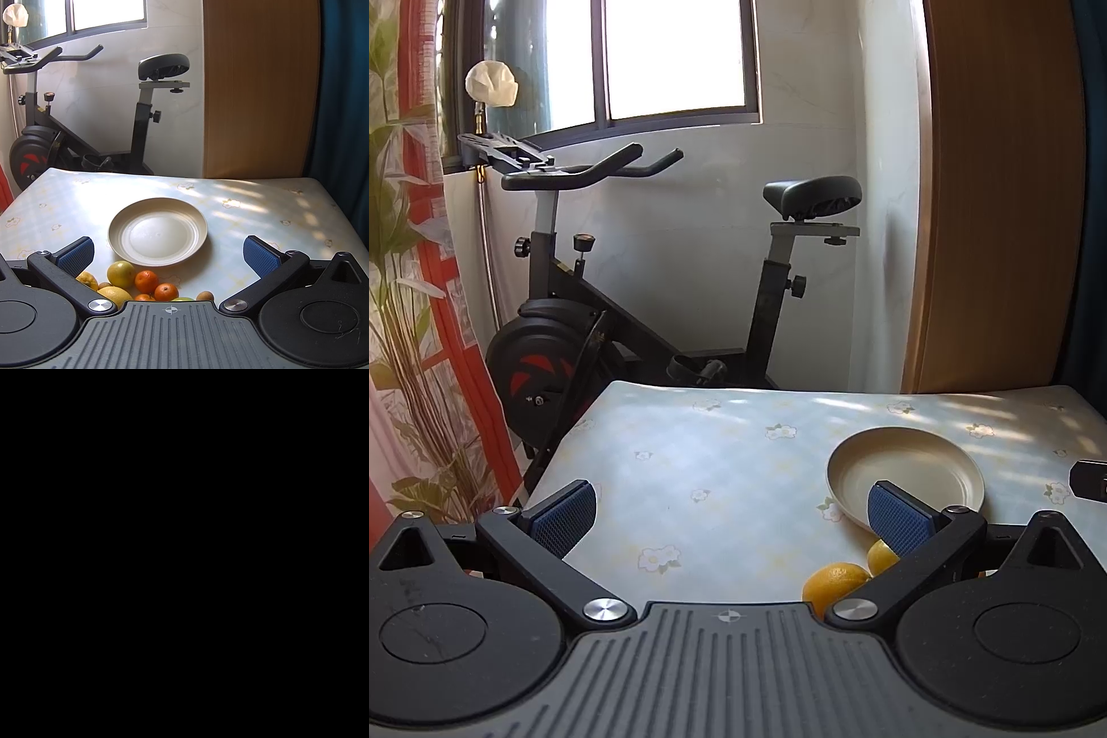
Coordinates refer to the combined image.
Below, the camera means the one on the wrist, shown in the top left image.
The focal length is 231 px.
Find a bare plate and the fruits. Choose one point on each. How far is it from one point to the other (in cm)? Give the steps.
Bare plate: at (117, 227), depth ≈ 46.6 cm
Fruits: at (145, 283), depth ≈ 33.5 cm
Offset in the image plane ≈ 9.5 cm
Depth offset = 46.6 - 33.5 = 13.1 cm
Total distance = √(offset in the image plane² + depth offset²) = √(9.5² + 13.1²) = 16.2 cm
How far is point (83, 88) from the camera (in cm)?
115.6
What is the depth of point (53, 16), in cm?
102.9
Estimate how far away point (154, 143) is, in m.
1.286
